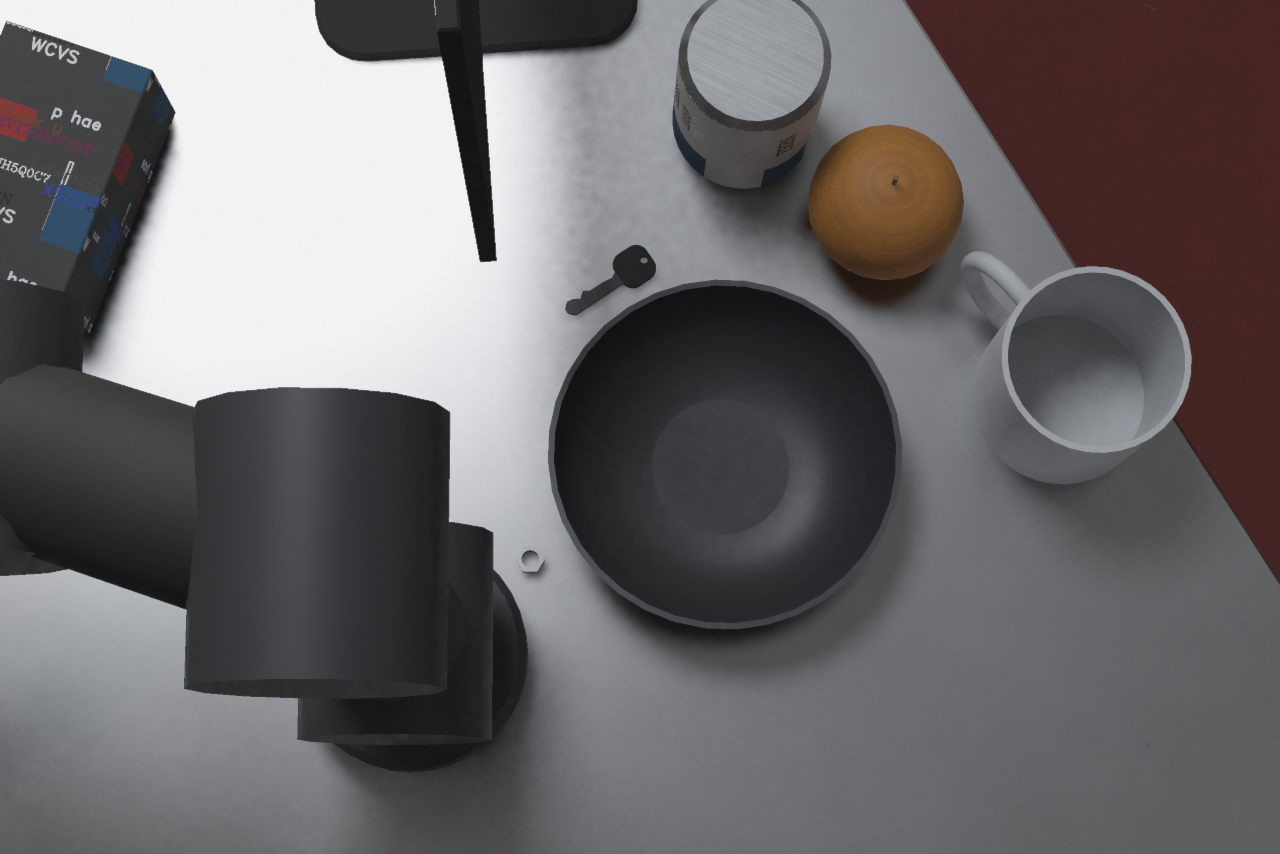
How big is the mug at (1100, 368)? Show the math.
Actual size ≈ 10.9 cm
Endpoints: (976, 368), (1190, 368)
Size in pixels = 1190 − 976 = 214 px
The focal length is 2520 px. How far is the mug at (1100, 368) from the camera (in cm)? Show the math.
Depth = focal length × actual size ÷ size in pixels = 2520 × 10.9 ÷ 214 = 128.4 cm
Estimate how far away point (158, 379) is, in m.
1.29
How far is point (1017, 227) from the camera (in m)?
1.32
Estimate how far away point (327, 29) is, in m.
1.32
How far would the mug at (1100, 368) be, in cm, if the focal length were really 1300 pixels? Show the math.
Depth = focal length × actual size ÷ size in pixels = 1300 × 10.9 ÷ 214 = 66.2 cm
